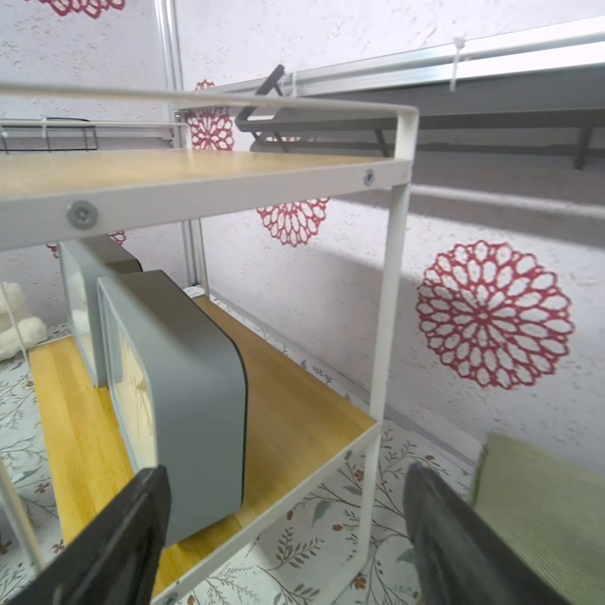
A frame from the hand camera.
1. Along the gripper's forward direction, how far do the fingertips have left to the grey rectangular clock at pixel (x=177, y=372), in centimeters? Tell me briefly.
Estimated 5.2 centimeters.
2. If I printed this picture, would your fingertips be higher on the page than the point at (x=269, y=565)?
Yes.
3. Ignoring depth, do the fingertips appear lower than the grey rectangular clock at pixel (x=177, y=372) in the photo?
Yes.
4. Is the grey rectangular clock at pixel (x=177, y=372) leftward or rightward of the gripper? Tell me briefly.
Hmm, left.
